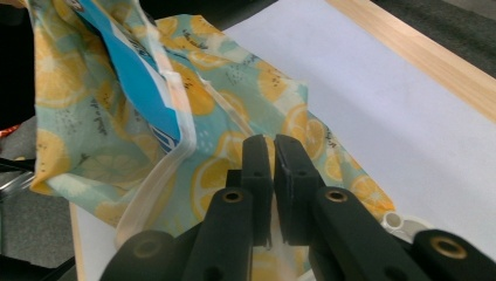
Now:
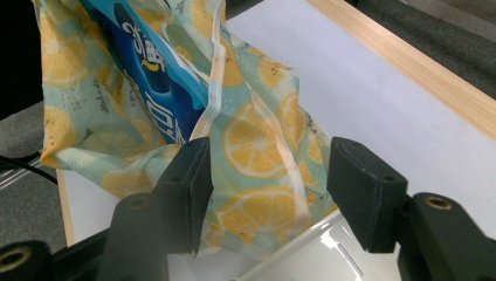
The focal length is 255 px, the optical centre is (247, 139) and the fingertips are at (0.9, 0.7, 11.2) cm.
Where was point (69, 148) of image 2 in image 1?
[62, 174]
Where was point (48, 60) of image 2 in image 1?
[42, 79]
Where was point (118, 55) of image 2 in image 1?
[117, 72]
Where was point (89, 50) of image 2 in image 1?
[89, 67]
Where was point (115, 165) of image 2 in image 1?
[107, 196]
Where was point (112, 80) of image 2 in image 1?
[115, 97]
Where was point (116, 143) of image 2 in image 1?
[116, 165]
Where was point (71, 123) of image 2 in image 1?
[65, 148]
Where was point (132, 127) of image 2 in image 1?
[135, 146]
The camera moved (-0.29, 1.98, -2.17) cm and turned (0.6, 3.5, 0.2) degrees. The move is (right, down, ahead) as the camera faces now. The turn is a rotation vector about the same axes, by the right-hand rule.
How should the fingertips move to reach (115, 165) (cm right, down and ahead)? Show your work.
Same point in image 1: (107, 196)
Lens distortion: small
Without the rotation = (107, 196) rotated by (-0.6, -3.5, -0.2) degrees = (86, 201)
Parallax in y = 201 − 165 = 36 px
Pixels from centre = 201 − 139 = 62 px
Depth = (focal length × move down − pixels from centre × move ahead) / parallax = (255 × 1.98 − 62 × (-2.17)) / 36 = (504.9 − (-134.54)) / 36 = 639.44 / 36 = 17.8 cm
Right of the camera = (x − centre x) × depth / focal length = (115 − 247) × 17.8 / 255 = -9.2 cm
Down from the camera = (y − centre y) × depth / focal length = (165 − 139) × 17.8 / 255 = 1.8 cm
Offset = (right, down, depth) − fingertips = (-9.2, 1.8, 17.8) − (0.9, 0.7, 11.2) = (-10.1, 1.1, 6.6) cm
Is that point where the fingertips would close? no
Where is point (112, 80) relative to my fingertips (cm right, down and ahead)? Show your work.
Same point in image 1: (115, 97)
Lens distortion: small
Without the rotation = (115, 97) rotated by (-0.6, -3.5, -0.2) degrees = (95, 99)
Parallax in y = 99 − 80 = 19 px
Pixels from centre = 99 − 139 = -40 px
Depth = (focal length × move down − pixels from centre × move ahead) / parallax = (255 × 1.98 − (-40) × (-2.17)) / 19 = (504.9 − 86.8) / 19 = 418.1 / 19 = 22.0 cm
Right of the camera = (x − centre x) × depth / focal length = (112 − 247) × 22.0 / 255 = -11.6 cm
Down from the camera = (y − centre y) × depth / focal length = (80 − 139) × 22.0 / 255 = -5.1 cm
Offset = (right, down, depth) − fingertips = (-11.6, -5.1, 22.0) − (0.9, 0.7, 11.2) = (-12.5, -5.8, 10.8) cm
Is that point where the fingertips would close? no
